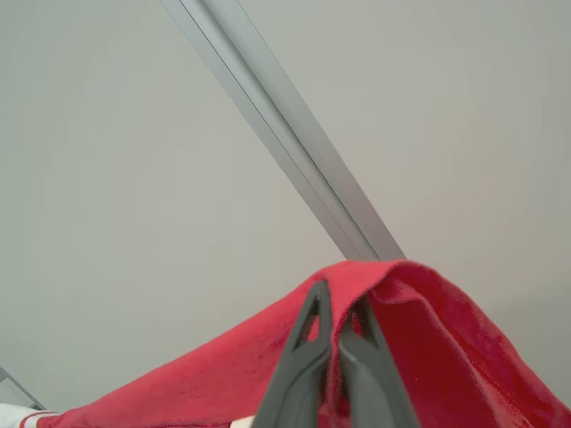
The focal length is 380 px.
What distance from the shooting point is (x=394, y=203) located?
41.3 cm

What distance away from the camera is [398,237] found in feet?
1.389

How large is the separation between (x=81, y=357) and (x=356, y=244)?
2.227ft

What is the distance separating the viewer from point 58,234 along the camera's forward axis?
2.166 ft

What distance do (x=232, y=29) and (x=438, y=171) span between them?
26.0 cm

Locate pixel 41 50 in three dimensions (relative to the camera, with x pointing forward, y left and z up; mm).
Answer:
(529, 304, 204)

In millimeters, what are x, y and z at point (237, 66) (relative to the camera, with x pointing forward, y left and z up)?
(447, 50, 161)

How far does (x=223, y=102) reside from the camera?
0.468m

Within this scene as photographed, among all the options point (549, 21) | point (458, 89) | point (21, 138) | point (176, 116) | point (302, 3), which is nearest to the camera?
point (549, 21)

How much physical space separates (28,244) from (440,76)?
69.8 cm

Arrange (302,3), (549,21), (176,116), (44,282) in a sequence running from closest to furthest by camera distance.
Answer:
(549,21), (302,3), (176,116), (44,282)

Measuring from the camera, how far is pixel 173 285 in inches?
24.15

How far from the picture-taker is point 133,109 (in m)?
0.513

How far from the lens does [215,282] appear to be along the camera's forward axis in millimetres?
575

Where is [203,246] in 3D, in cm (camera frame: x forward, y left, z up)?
(56.1, 11.6, -4.8)

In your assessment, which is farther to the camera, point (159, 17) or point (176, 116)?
point (176, 116)

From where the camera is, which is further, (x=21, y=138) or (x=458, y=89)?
(x=21, y=138)

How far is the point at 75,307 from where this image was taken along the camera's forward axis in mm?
745

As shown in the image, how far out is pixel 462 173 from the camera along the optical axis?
0.368 m

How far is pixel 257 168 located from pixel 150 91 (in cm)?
15.5

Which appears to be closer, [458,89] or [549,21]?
[549,21]

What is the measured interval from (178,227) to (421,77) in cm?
37.7

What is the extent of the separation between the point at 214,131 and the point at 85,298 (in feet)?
1.453
